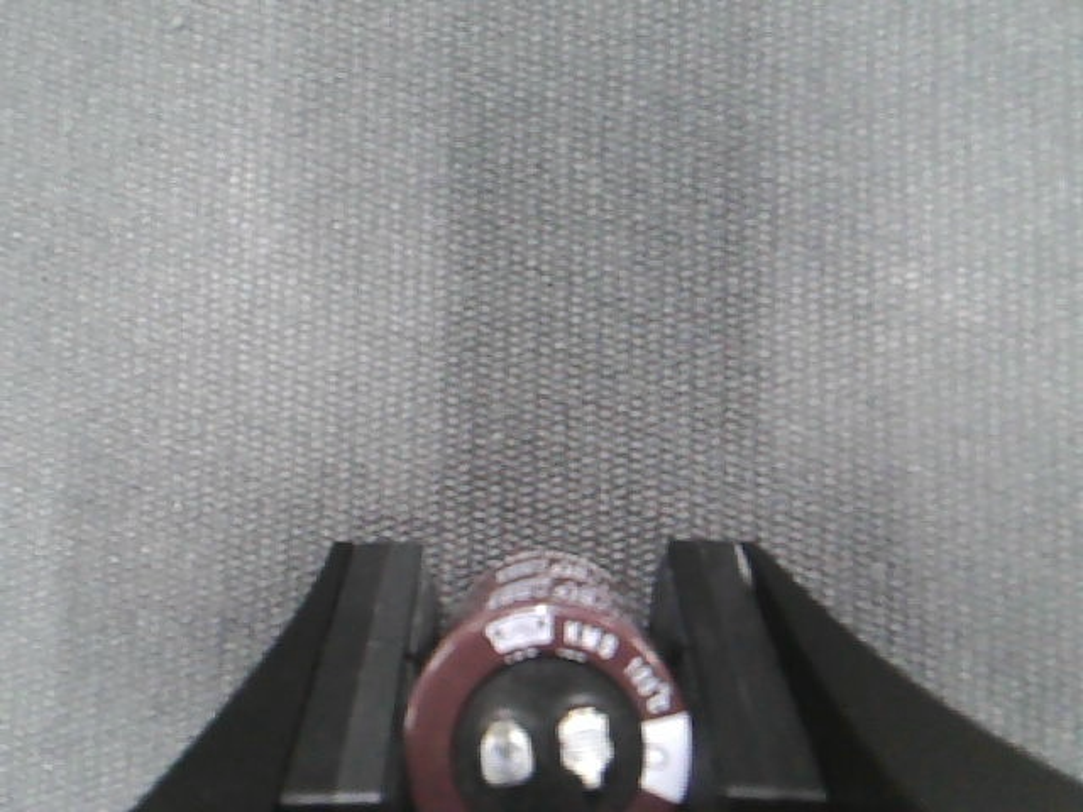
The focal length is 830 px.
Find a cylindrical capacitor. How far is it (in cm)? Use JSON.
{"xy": [547, 706], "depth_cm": 8.1}
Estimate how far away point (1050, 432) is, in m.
0.122
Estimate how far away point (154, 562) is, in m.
0.128
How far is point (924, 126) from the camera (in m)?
0.125
